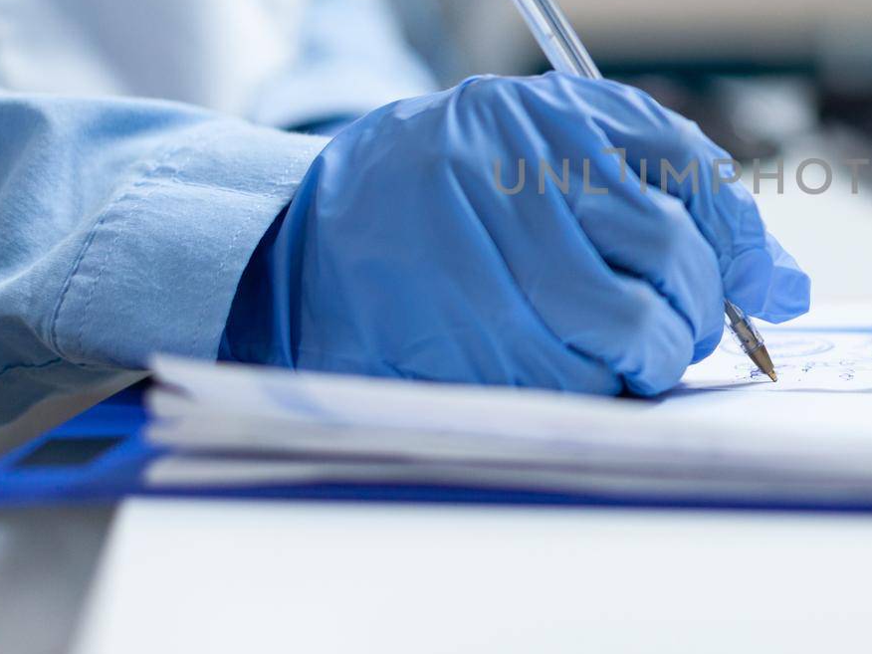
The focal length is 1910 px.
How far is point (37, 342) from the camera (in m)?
0.42
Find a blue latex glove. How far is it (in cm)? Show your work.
Position in the image: (505, 254)
Endpoints: (252, 259), (767, 235)
Span in pixels = √((767 − 252)² + (259 − 235)²) = 516 px
Physical span ≈ 10.9 cm
Depth = focal length × physical span ÷ span in pixels = 1910 × 10.9 ÷ 516 = 40.3 cm
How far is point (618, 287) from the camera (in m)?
0.40
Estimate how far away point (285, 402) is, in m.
0.36
